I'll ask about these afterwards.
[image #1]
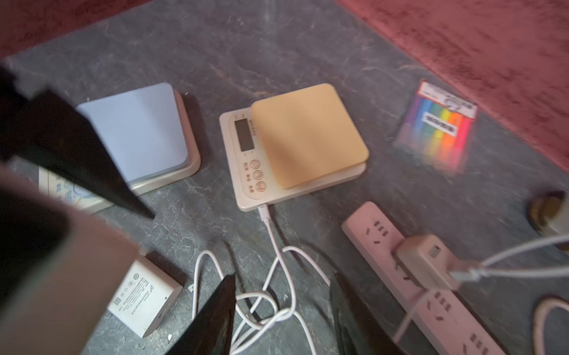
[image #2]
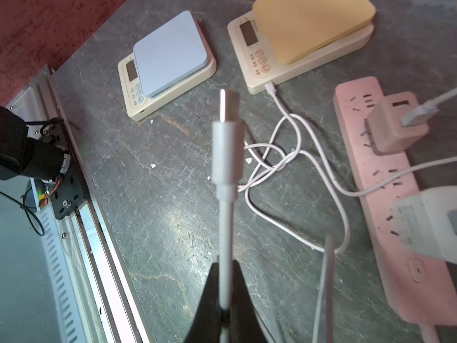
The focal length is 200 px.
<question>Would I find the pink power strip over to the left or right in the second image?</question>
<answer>Right</answer>
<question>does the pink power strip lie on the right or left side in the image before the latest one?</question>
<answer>Right</answer>
